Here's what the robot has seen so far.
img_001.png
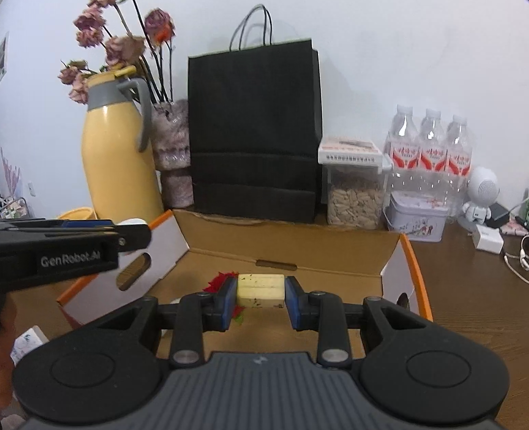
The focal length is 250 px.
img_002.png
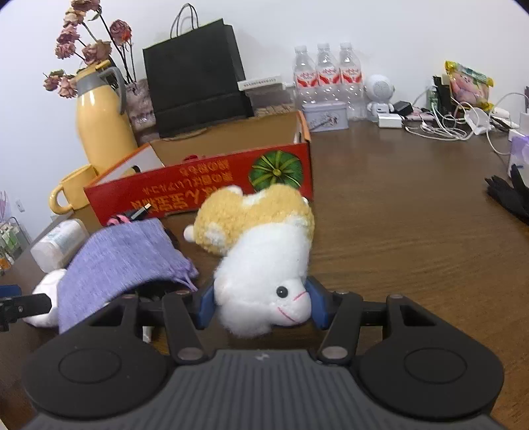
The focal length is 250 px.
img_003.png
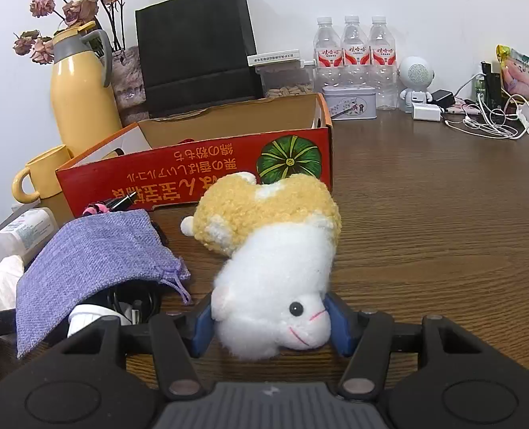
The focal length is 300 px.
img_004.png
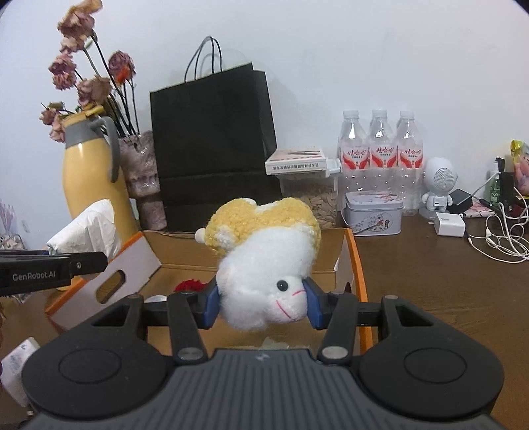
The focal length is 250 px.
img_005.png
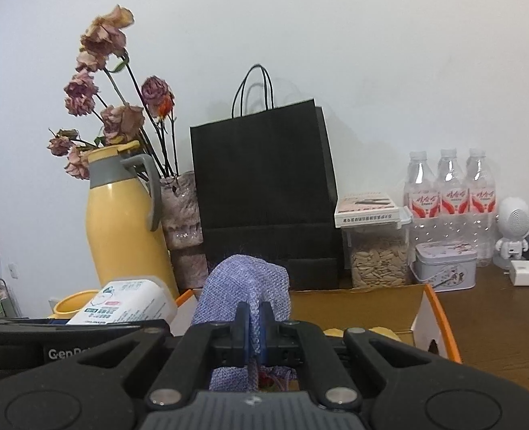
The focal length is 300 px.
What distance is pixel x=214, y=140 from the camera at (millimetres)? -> 534
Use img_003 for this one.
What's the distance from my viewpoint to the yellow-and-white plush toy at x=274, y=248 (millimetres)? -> 134
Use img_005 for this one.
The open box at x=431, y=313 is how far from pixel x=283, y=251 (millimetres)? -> 290
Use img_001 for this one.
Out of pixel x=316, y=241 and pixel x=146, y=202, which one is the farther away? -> pixel x=146, y=202
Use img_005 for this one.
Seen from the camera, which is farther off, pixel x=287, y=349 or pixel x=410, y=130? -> pixel x=410, y=130
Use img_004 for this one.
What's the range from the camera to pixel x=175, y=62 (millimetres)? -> 492
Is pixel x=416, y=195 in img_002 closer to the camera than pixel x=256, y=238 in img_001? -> yes
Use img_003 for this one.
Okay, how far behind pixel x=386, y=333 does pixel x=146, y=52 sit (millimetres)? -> 486
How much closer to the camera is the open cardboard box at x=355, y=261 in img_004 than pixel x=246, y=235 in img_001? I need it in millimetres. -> 114
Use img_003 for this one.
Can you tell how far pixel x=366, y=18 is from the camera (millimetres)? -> 549
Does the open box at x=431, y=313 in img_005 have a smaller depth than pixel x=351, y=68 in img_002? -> yes
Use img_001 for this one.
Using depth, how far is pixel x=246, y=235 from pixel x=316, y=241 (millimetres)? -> 95
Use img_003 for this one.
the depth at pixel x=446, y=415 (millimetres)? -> 39
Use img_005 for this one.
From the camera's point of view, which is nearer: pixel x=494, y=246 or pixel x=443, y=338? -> pixel x=443, y=338
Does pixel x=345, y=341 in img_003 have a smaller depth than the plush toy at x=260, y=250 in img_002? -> yes
